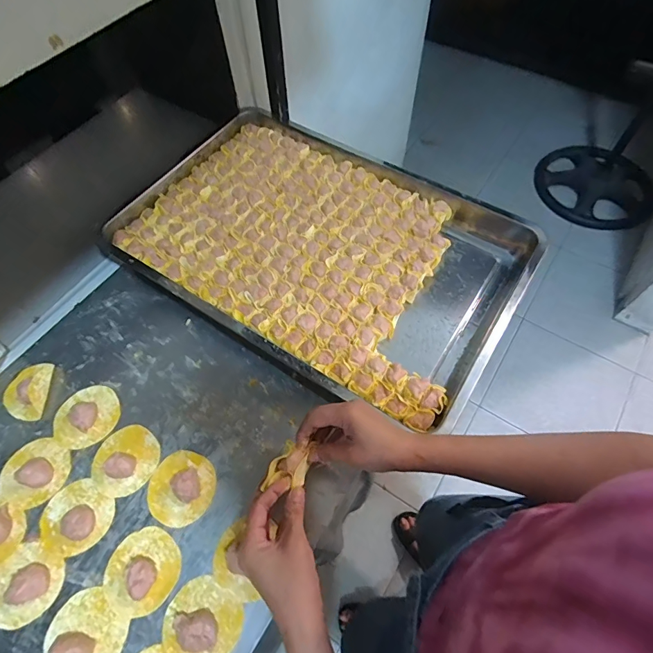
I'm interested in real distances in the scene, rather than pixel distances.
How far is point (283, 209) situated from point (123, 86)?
0.490 m

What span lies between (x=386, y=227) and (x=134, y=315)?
0.402 m

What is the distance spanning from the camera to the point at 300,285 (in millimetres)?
590

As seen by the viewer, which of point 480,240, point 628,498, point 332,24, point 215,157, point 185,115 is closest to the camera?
point 628,498

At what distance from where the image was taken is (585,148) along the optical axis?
1.755m

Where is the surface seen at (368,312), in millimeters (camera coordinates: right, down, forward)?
(58, -19, 564)

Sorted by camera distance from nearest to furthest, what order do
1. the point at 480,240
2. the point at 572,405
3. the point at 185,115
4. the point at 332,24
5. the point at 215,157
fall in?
the point at 480,240
the point at 215,157
the point at 185,115
the point at 332,24
the point at 572,405

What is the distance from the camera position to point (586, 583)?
0.621 feet

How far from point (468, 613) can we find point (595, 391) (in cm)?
130.9

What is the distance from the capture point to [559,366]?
1.381 meters

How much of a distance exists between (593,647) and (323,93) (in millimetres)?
1453

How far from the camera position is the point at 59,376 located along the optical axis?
559 millimetres

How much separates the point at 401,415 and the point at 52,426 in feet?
1.457

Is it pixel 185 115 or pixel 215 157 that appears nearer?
pixel 215 157

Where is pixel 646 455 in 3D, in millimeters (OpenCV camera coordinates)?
(253, 102, 325)

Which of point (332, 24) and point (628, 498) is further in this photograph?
point (332, 24)

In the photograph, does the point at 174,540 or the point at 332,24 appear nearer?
the point at 174,540

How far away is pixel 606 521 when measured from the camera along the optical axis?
20.5cm

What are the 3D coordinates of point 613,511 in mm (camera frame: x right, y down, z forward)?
(144, 93, 206)

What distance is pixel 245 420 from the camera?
52.8 centimetres

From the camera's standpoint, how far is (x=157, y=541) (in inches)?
18.21

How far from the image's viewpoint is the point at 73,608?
43.2cm

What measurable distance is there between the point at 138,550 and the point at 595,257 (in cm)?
174.1
